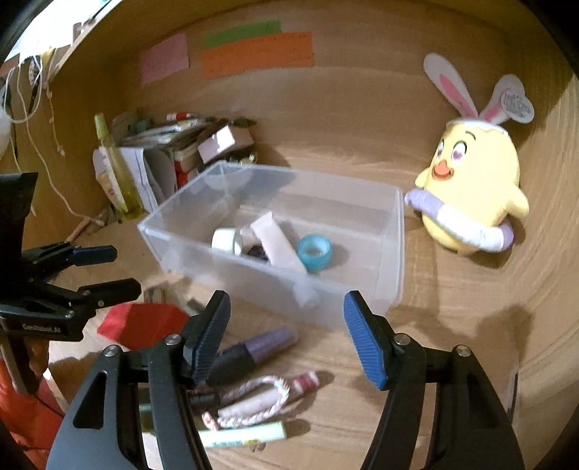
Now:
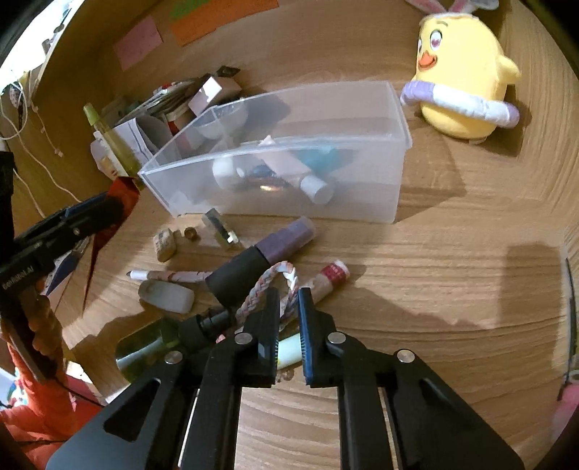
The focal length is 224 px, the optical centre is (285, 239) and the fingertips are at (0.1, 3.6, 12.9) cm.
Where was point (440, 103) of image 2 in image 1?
[441, 225]
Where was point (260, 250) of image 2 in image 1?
[247, 348]
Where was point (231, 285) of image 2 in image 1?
[219, 374]
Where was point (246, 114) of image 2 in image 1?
[251, 175]
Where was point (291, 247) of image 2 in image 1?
[274, 348]
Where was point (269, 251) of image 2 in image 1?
[255, 351]
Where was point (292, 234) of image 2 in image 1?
[277, 339]
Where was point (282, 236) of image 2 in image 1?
[268, 340]
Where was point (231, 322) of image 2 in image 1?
[215, 404]
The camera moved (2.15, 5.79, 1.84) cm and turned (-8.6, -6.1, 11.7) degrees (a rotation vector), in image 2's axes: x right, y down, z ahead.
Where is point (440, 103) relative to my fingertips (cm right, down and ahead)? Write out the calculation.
In image 1: (441, 225)
Lens distortion: too large to triangulate
Depth by eye ~ 15.3 cm
Right of the camera ~ 15.7 cm
Down from the camera ~ -13.7 cm
From the fingertips = (right, down, depth) - fingertips = (15.7, -13.7, 15.3) - (0.1, 3.6, 12.9) = (15.6, -17.3, 2.4) cm
Between the fingers? no
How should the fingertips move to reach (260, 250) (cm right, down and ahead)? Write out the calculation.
In image 1: (247, 348)
Lens distortion: too large to triangulate
Depth by eye ~ 15.6 cm
Right of the camera = (x - centre x) * depth / focal length = (260 - 285) * 15.6 / 224 = -1.7 cm
Down from the camera = (y - centre y) * depth / focal length = (250 - 239) * 15.6 / 224 = 0.8 cm
From the fingertips = (right, down, depth) - fingertips = (-1.7, 0.8, 15.6) - (0.1, 3.6, 12.9) = (-1.8, -2.8, 2.7) cm
Between the fingers? no
